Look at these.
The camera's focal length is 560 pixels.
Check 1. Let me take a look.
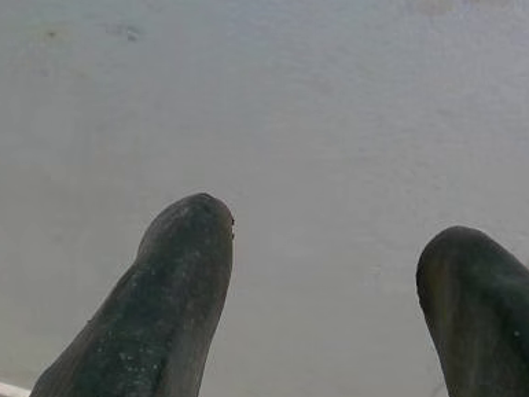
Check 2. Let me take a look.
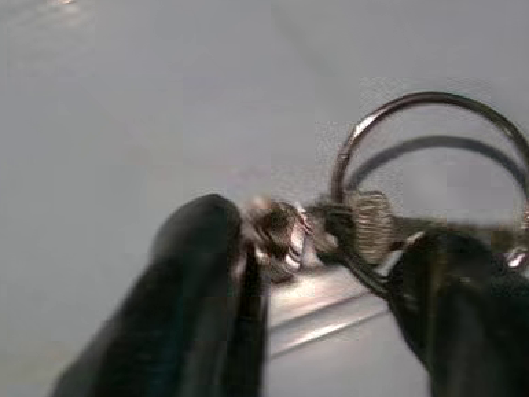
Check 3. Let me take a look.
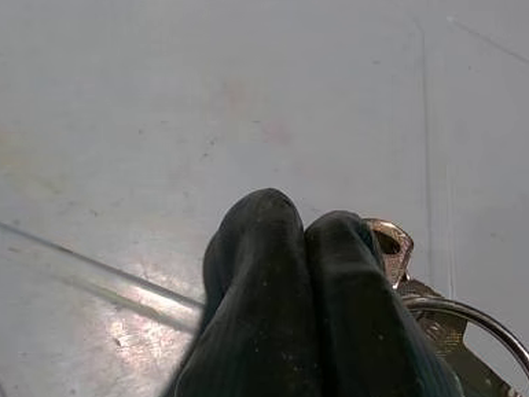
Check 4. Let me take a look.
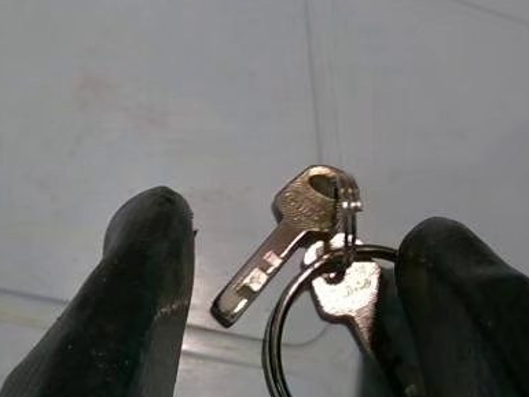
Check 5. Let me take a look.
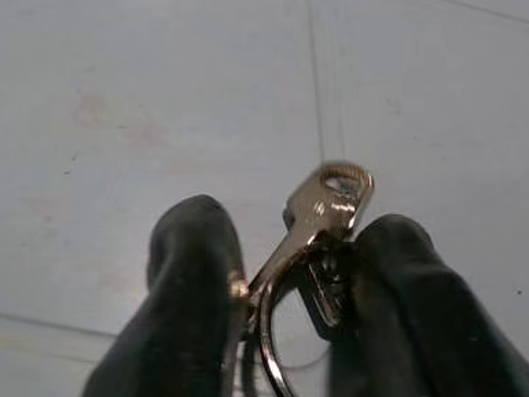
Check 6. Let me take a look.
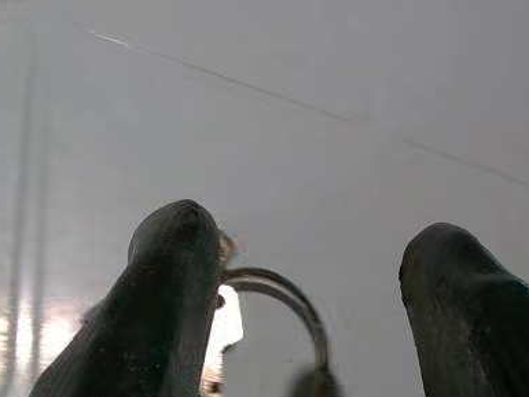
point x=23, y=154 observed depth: 13.5 centimeters
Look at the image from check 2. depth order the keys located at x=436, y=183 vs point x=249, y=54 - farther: Point x=249, y=54
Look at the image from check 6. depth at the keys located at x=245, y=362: 13.1 centimeters
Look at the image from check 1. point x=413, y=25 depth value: 49.8 centimeters
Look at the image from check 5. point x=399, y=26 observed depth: 15.7 centimeters
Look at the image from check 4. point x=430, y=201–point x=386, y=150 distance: 1.6 centimeters
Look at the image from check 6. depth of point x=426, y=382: 9.0 centimeters
